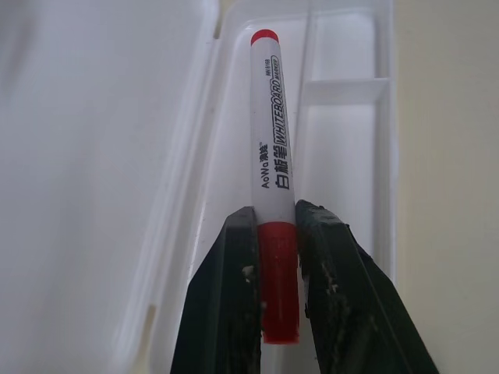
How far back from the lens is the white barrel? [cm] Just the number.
10.4
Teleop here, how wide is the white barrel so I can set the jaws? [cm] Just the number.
1.3
